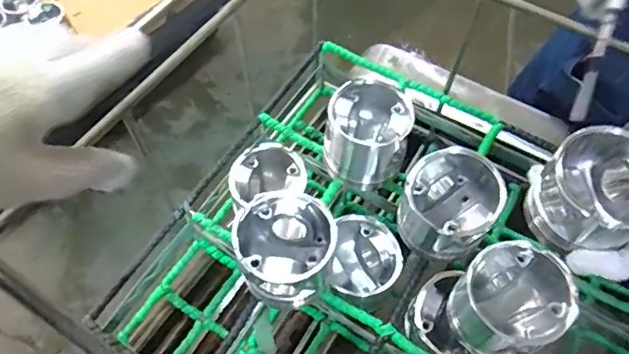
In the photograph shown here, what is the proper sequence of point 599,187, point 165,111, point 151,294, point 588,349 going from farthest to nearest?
point 165,111
point 588,349
point 151,294
point 599,187

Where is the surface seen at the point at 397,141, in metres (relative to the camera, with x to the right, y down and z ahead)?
(0.086, -0.037, 0.520)

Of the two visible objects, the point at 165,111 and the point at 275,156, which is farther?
the point at 165,111

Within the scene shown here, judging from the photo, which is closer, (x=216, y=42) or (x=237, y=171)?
(x=237, y=171)

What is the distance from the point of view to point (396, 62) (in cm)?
78.2

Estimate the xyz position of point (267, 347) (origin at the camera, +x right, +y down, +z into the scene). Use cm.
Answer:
(-5.5, 20.1, 58.7)

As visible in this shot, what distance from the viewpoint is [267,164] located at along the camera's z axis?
65.2cm

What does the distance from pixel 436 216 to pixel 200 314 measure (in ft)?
1.006

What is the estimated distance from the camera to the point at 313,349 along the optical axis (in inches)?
22.86

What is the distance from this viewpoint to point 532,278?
48.6 centimetres

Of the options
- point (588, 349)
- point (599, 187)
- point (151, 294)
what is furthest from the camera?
point (588, 349)

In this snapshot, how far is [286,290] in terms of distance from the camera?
468 millimetres

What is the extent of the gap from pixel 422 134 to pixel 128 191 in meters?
1.082

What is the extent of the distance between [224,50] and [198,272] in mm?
1184

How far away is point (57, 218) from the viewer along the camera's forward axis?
1.389 m

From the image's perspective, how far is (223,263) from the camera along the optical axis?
0.642 metres

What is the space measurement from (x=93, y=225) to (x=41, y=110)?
125.5cm

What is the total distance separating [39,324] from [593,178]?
1.266m

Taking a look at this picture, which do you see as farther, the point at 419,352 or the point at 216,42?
the point at 216,42

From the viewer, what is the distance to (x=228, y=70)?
169.4 cm

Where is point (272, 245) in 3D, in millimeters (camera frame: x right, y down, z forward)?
(-43, 70, 507)

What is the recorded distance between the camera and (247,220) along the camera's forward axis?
1.633ft

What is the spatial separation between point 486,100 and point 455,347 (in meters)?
0.370
